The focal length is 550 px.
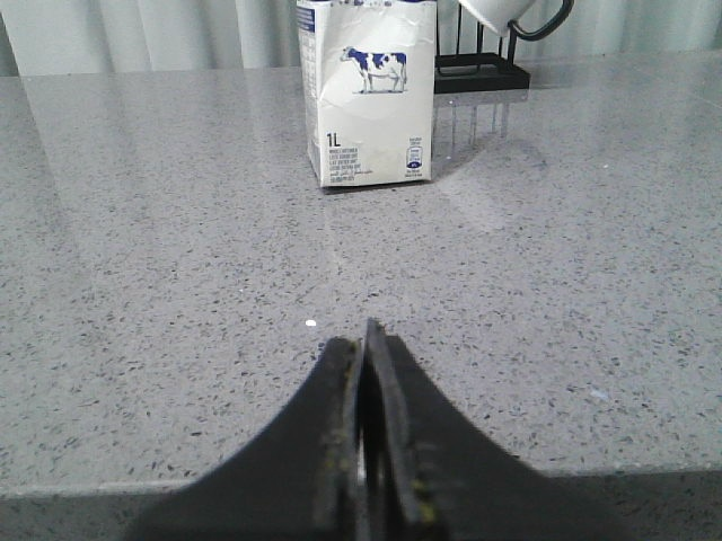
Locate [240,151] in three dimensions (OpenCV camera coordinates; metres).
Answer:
(-0.096, -0.075, 0.439)

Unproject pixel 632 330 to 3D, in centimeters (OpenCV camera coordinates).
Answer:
(10.9, 3.4, 22.4)

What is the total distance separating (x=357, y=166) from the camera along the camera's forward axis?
1.148 feet

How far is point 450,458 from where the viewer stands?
0.071 meters

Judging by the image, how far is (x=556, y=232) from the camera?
0.984 feet

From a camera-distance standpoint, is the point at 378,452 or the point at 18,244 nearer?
the point at 378,452

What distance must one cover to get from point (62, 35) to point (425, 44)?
1.940ft

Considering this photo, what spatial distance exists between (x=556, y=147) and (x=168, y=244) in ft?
0.947

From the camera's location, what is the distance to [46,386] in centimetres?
20.9

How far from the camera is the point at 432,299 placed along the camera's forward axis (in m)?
0.249

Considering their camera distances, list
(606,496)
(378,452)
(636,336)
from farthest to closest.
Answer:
(636,336) → (606,496) → (378,452)

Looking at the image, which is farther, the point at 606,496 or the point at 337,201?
the point at 337,201

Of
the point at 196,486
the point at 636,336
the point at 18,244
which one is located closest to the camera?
the point at 196,486

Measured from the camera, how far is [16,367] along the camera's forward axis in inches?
8.57

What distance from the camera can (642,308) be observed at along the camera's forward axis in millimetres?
238

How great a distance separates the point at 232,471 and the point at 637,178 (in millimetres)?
359

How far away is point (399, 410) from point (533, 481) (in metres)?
0.024

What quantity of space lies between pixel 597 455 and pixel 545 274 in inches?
4.19

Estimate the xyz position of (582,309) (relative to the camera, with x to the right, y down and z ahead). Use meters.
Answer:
(0.095, 0.027, 0.238)

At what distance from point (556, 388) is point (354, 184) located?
7.78 inches

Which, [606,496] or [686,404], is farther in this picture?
[686,404]

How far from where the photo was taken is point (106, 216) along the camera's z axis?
0.339 m

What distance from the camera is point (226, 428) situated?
0.187 meters
